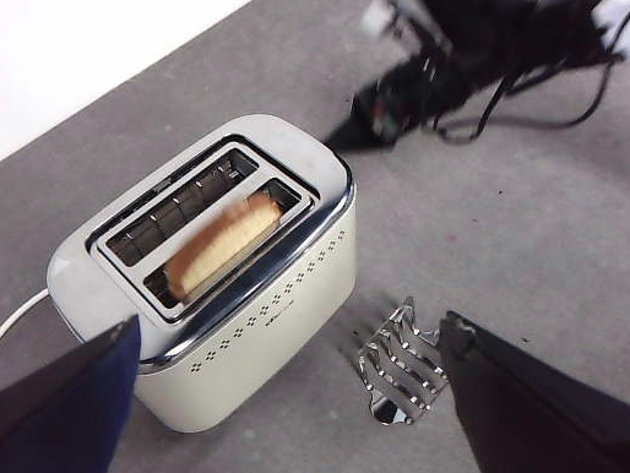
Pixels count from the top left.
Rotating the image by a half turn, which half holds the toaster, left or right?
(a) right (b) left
a

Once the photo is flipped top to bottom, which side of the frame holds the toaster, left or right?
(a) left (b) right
a

